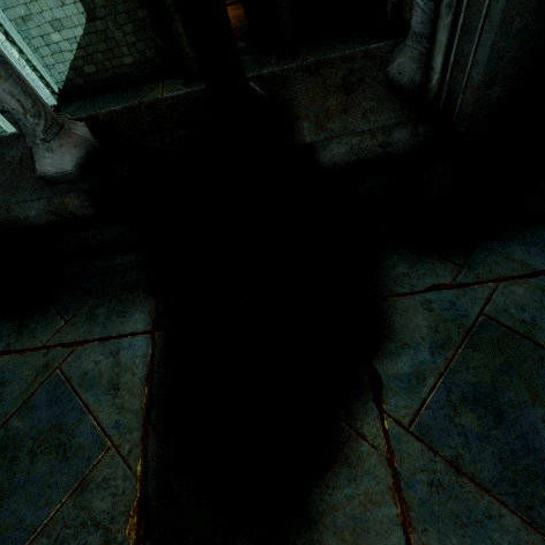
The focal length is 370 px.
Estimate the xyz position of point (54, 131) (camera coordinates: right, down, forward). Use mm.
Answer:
(-1091, -714, 1790)

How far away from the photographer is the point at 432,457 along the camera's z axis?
6.32ft

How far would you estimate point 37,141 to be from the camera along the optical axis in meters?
1.78

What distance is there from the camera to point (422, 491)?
73.8 inches

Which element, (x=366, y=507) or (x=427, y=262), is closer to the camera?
(x=366, y=507)

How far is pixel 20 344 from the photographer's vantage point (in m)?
2.70

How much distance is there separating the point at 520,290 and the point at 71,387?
9.41 feet

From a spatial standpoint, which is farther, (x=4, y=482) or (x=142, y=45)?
(x=142, y=45)

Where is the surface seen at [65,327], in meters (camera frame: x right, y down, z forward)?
(-1.51, 0.39, 2.69)

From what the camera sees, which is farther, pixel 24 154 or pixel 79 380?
pixel 79 380

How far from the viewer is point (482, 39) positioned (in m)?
1.26

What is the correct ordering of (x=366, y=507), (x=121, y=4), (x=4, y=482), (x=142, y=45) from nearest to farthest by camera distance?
(x=366, y=507)
(x=4, y=482)
(x=121, y=4)
(x=142, y=45)

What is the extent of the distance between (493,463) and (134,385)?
2031 millimetres

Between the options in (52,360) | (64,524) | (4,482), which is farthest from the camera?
(52,360)

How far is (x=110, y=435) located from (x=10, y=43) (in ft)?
46.2

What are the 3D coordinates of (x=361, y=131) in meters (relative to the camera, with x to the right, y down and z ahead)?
(0.42, -0.67, 1.71)

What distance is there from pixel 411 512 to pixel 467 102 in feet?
6.14

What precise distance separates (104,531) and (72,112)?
46.8 ft

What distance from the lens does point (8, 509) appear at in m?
2.20

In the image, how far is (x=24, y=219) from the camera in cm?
196

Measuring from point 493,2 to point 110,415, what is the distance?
2.72 meters

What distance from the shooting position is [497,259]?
2306mm

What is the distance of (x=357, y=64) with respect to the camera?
6.33ft
